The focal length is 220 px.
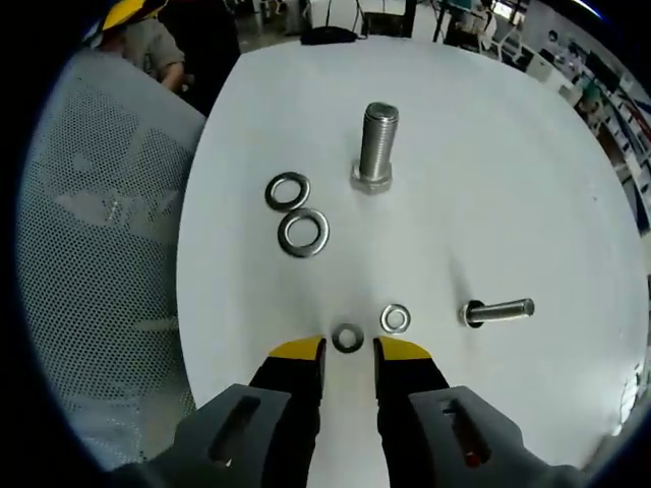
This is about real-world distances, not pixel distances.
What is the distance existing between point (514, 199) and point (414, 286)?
0.462ft

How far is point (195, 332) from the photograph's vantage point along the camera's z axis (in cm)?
12.3

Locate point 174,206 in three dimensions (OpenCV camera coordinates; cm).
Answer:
(-18.8, -4.2, 18.8)

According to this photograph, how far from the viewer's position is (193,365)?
114 millimetres

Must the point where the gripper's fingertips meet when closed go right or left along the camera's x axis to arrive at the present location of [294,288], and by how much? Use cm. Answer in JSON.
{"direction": "left", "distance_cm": 4.1}

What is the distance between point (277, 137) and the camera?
182mm

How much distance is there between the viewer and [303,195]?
156mm

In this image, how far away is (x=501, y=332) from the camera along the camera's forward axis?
11.8 centimetres

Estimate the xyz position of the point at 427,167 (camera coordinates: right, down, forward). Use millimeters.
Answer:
(74, -66, 166)

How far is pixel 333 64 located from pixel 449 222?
28.6 cm

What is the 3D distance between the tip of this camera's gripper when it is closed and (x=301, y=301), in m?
0.04

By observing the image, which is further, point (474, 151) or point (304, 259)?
point (474, 151)

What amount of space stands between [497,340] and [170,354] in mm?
280

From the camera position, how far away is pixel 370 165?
0.13m

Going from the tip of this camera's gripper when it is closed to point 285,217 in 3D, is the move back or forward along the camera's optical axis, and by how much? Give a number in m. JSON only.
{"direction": "forward", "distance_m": 0.023}

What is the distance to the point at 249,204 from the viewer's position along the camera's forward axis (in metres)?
0.16

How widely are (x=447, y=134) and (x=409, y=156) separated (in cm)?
6.3

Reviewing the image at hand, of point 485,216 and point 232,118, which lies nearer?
point 485,216

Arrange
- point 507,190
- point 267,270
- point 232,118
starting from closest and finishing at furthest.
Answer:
1. point 267,270
2. point 507,190
3. point 232,118

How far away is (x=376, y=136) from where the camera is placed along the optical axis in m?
0.11

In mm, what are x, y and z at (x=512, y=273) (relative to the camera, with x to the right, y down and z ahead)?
(138, 24, 133)

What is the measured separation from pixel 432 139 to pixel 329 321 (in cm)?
18.5

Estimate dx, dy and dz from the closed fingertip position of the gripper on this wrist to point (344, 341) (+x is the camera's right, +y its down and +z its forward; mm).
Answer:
(-9, 4, -5)

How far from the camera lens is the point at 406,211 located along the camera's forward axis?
0.15 metres

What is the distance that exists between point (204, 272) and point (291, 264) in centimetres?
7.0

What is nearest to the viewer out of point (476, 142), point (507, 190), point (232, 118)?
point (507, 190)
